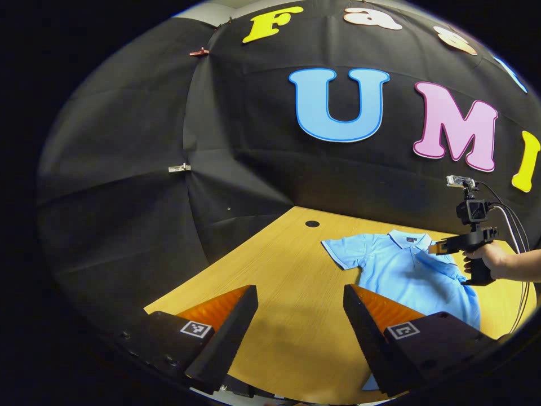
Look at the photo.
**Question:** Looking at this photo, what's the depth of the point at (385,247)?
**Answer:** 46.4 centimeters

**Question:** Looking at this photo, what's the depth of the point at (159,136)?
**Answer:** 56.8 centimeters

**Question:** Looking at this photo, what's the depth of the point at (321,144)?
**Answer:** 57.0 centimeters

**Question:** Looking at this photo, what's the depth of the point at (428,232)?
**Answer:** 48.1 centimeters

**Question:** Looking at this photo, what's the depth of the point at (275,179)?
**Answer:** 73.7 centimeters

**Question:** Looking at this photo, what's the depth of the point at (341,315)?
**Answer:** 26.0 centimeters

